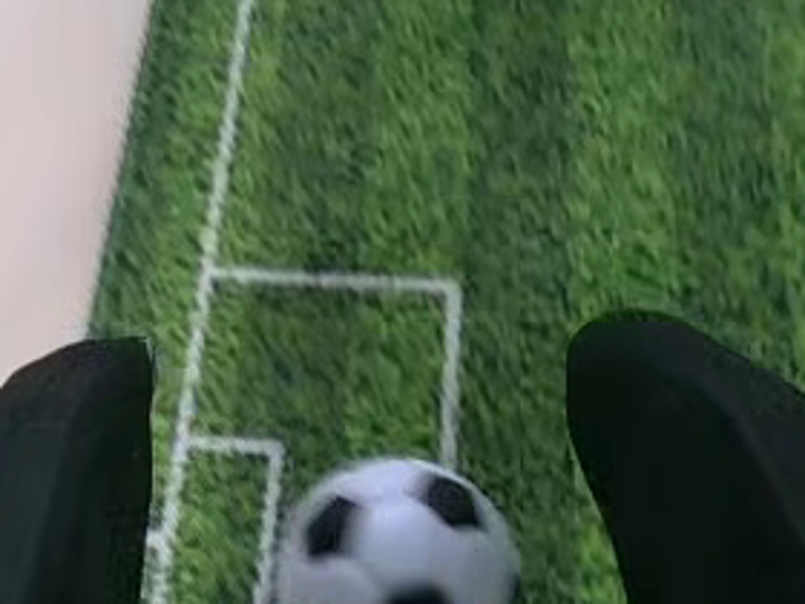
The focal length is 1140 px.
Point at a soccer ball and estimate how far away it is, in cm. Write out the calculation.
Location: (398, 556)
Endpoints: (277, 583), (516, 583)
Size in the image = 516 - 277 = 239 px
Real size: about 2.2 cm
Depth = focal length * real size / size in the image = 1140 * 2.2 / 239 = 10.5 cm
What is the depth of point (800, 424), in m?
0.073
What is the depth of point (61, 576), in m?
0.065
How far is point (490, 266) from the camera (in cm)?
13.8
